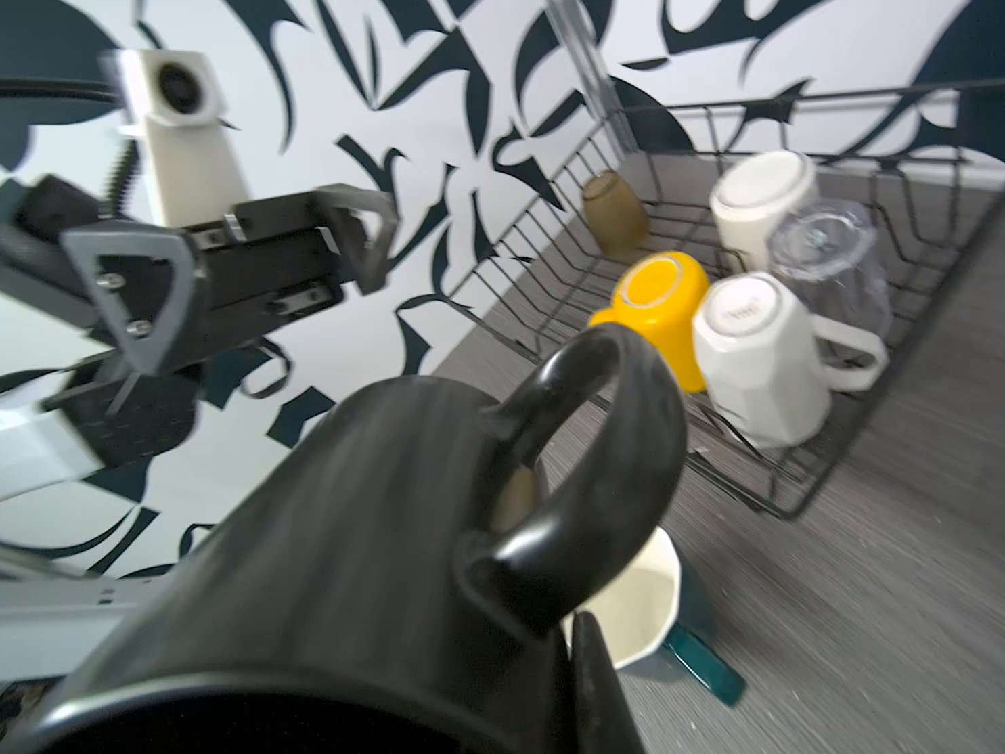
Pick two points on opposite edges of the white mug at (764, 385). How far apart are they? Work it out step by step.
Actual size ≈ 9.2 cm
Edges: (739, 431), (807, 310)
Apparent size = √((807 − 739)² + (431 − 310)²) = 139 px
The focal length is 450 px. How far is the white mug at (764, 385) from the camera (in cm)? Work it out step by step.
Depth = focal length × actual size ÷ apparent size = 450 × 9.2 ÷ 139 = 29.8 cm
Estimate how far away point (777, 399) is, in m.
0.295
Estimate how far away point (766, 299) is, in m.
0.281
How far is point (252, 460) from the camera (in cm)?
66.3
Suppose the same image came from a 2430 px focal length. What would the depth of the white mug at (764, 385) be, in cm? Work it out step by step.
Depth = focal length × actual size ÷ apparent size = 2430 × 9.2 ÷ 139 = 160.8 cm
